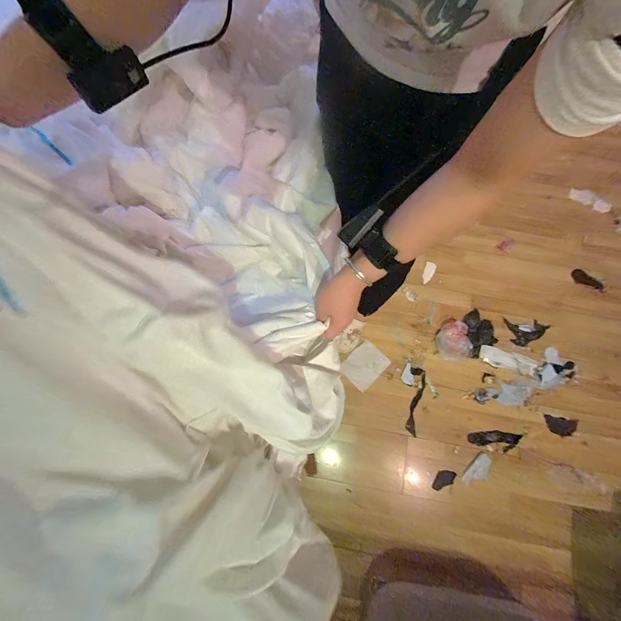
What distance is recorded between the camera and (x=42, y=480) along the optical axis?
30.1 cm

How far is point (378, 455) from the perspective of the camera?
1171 millimetres

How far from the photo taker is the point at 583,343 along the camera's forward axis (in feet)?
3.42

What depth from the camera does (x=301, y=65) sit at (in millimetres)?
626

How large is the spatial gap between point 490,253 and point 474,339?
15.66 inches

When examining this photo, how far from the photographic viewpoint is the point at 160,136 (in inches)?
25.59

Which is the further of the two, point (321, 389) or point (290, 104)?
point (290, 104)

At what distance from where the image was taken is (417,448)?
106.8 cm

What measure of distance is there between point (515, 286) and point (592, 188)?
495 mm

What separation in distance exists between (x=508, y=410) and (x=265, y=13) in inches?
58.30

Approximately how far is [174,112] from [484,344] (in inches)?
50.03

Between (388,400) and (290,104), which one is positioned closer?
(290,104)

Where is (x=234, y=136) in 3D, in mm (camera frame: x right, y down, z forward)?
(-172, -396, 630)

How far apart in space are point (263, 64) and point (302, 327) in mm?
639

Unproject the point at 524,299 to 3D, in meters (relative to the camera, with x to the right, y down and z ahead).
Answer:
(0.878, -0.043, 1.137)

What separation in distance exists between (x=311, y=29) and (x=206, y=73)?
0.29 metres

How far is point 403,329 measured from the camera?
1157 millimetres

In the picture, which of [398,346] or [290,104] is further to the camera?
[398,346]

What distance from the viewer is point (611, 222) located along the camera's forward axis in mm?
1109

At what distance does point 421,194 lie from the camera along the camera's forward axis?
0.37 meters

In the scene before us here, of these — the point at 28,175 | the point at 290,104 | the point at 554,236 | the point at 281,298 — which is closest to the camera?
the point at 28,175

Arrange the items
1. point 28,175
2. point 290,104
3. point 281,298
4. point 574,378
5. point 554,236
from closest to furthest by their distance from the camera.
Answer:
point 28,175 < point 281,298 < point 290,104 < point 574,378 < point 554,236

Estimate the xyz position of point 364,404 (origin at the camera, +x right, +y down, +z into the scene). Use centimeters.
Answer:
(21.6, 37.4, 110.8)
